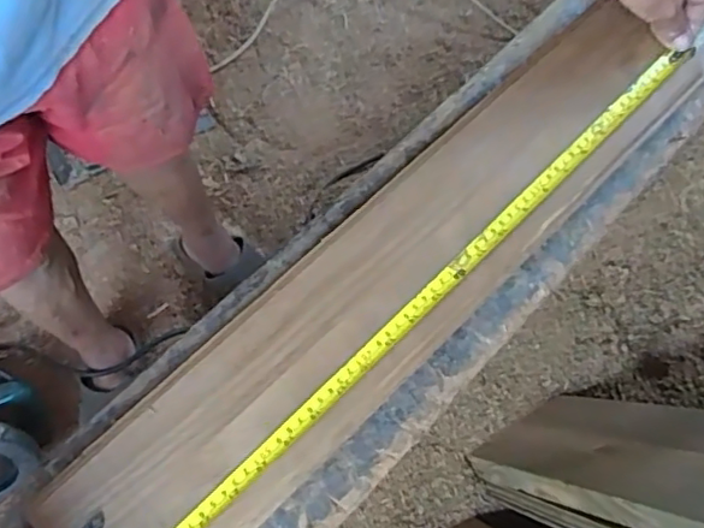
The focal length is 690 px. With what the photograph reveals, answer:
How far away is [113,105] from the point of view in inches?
27.39

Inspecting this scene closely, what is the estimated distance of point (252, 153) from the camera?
1.29 meters

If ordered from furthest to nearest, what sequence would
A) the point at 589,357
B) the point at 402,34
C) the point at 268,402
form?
the point at 402,34 → the point at 589,357 → the point at 268,402

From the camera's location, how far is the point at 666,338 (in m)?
1.02

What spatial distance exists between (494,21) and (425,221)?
1072mm

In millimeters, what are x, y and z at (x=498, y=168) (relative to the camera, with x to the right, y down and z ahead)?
(115, -73, 555)

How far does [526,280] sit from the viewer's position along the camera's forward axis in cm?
56.6

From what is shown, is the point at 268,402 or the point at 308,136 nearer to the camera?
the point at 268,402

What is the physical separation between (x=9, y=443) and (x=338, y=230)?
636 millimetres

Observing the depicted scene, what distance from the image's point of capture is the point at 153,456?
451mm

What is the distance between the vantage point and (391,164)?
0.59 metres

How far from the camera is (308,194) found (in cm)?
128.3

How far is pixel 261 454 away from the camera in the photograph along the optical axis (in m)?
0.46

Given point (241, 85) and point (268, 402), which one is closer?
point (268, 402)

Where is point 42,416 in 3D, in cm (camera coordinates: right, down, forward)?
(-48.7, 24.1, 105.4)

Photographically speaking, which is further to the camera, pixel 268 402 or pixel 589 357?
pixel 589 357

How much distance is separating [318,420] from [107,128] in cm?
41.8

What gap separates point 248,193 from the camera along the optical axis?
1.27 m

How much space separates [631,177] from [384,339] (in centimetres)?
27.6

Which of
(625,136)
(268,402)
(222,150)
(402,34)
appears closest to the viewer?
(268,402)

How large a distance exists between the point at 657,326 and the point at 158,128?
0.75 meters

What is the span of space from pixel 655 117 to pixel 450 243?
0.22m

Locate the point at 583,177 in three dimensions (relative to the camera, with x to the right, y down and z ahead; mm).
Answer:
(187, -69, 576)
